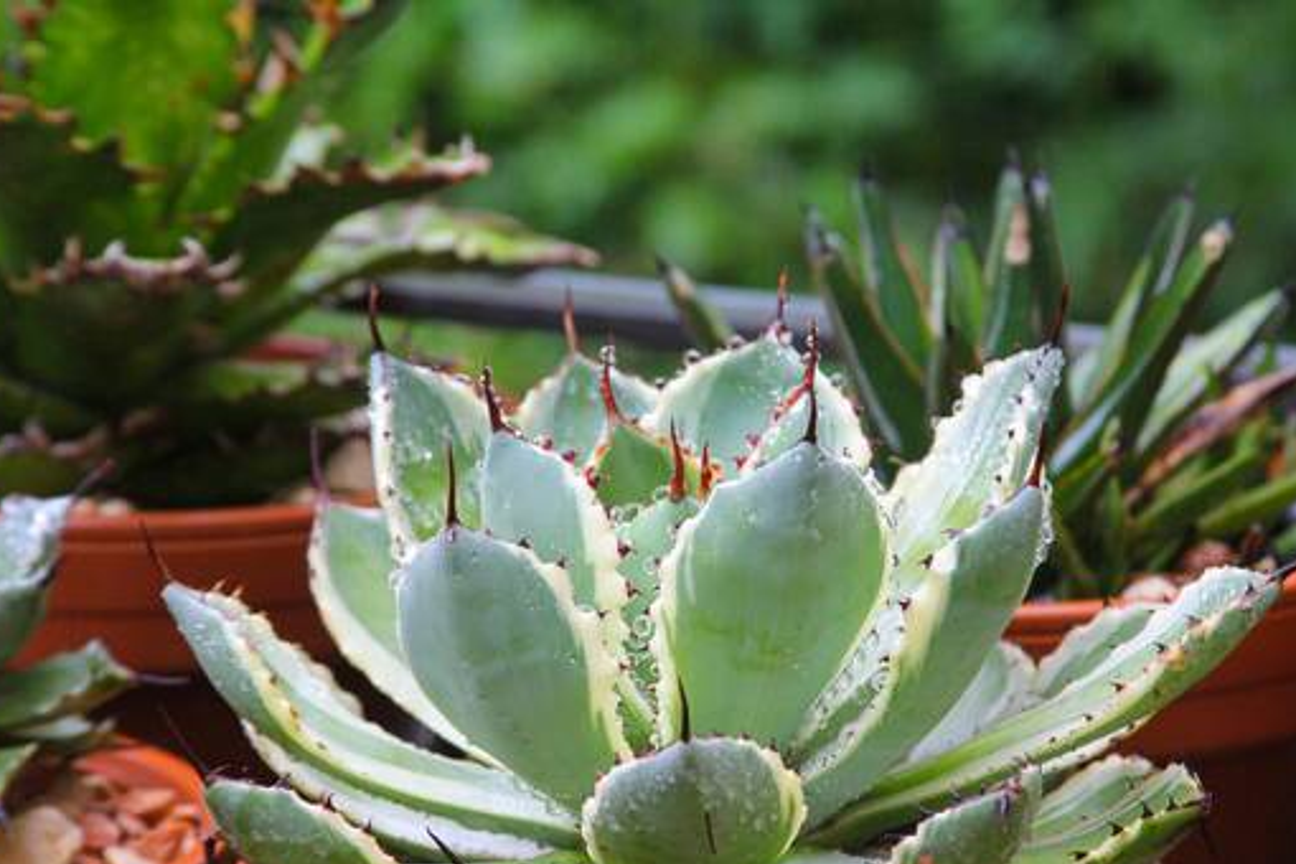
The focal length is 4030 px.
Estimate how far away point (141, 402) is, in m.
1.043
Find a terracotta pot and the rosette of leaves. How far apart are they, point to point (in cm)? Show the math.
Terracotta pot: pixel (1269, 738), depth: about 92.9 cm
Rosette of leaves: pixel (700, 682), depth: about 74.1 cm
Gap in the image plane: about 13.2 cm
Depth gap = 92.9 - 74.1 = 18.8 cm
Total distance = sqrt(gap in the image plane^2 + depth gap^2) = sqrt(13.2^2 + 18.8^2) = 23.0 cm
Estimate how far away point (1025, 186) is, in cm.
96.9
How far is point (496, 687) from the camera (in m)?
0.730
